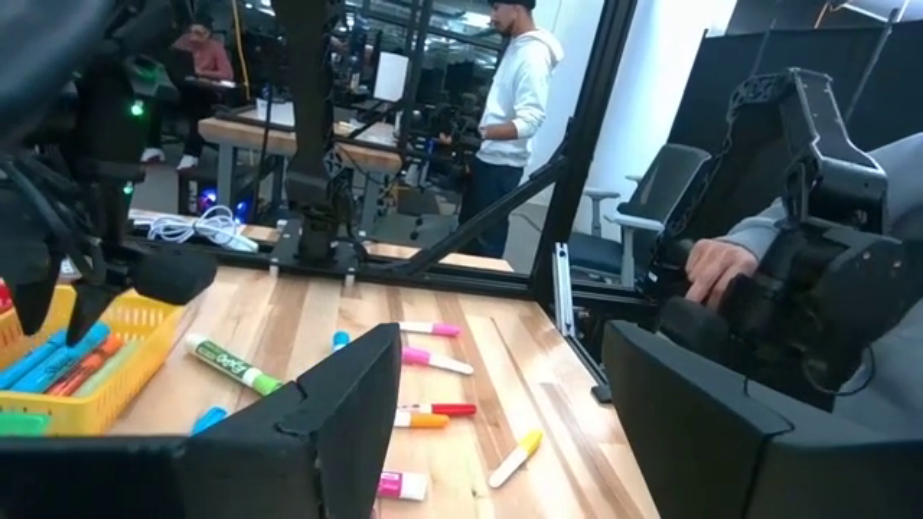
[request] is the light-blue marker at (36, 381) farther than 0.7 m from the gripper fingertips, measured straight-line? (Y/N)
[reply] N
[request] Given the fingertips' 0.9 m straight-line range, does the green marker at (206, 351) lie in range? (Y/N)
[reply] Y
